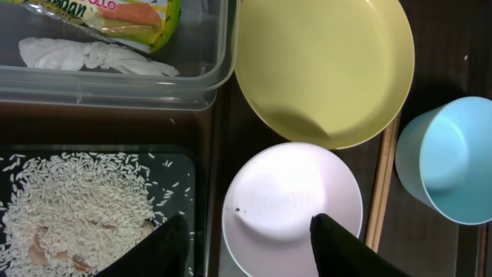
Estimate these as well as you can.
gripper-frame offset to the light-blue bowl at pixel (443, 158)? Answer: Move 21.9 centimetres to the right, 6.9 centimetres down and 16.9 centimetres forward.
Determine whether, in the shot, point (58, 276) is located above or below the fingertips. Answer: In the shot, point (58, 276) is below the fingertips.
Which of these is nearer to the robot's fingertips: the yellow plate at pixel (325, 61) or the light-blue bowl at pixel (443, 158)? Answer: The yellow plate sits closer.
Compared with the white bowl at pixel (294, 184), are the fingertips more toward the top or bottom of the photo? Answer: The fingertips are nearer the bottom of the photo than the white bowl at pixel (294, 184).
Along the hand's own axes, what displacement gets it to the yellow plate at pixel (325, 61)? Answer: The TCP reaches the yellow plate at pixel (325, 61) after a tool-frame translation of 7.9 centimetres to the right, 3.1 centimetres up and 19.2 centimetres forward.
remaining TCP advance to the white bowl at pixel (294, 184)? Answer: About 12.9 centimetres.
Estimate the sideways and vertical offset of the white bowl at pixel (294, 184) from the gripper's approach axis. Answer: The sideways and vertical offset from the gripper's axis to the white bowl at pixel (294, 184) is 4.6 centimetres to the right and 7.5 centimetres down.
